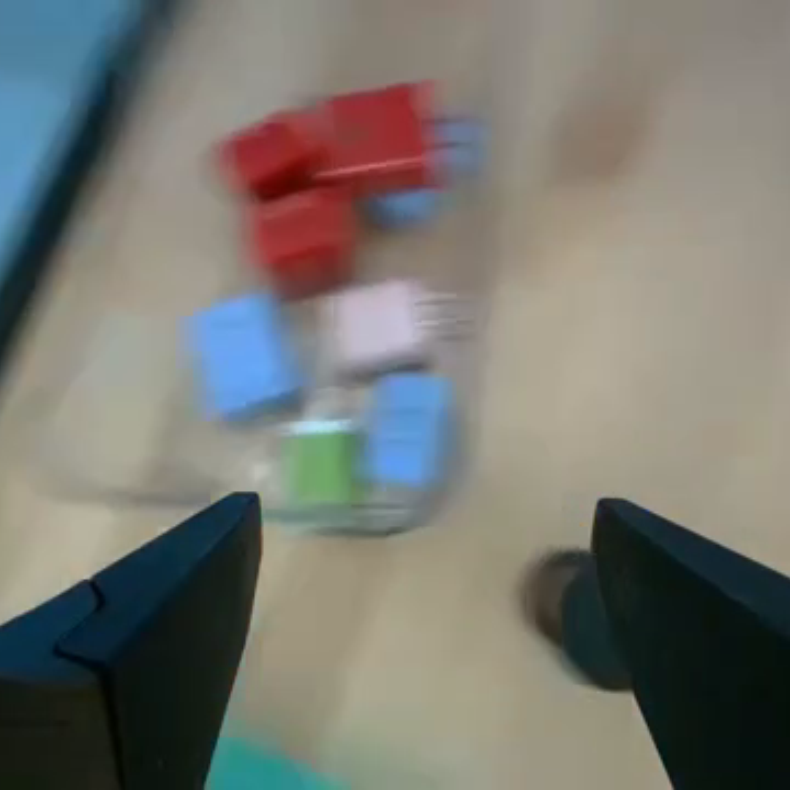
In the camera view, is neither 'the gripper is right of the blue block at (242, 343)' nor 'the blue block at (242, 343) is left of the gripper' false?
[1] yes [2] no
[1]

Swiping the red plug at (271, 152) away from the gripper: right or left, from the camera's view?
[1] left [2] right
[1]

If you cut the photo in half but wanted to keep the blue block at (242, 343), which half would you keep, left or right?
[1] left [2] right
[1]

